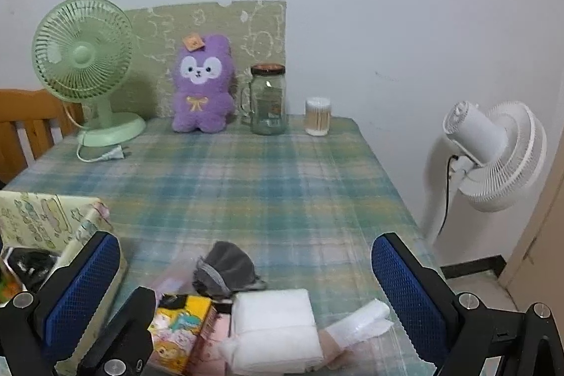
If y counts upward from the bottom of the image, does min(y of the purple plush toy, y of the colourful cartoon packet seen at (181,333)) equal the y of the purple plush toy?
No
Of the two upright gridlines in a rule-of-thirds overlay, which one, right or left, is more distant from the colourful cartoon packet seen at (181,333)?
Right
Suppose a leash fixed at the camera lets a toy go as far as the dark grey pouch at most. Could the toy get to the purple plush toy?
No
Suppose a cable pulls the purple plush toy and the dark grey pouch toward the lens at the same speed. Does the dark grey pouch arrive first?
Yes
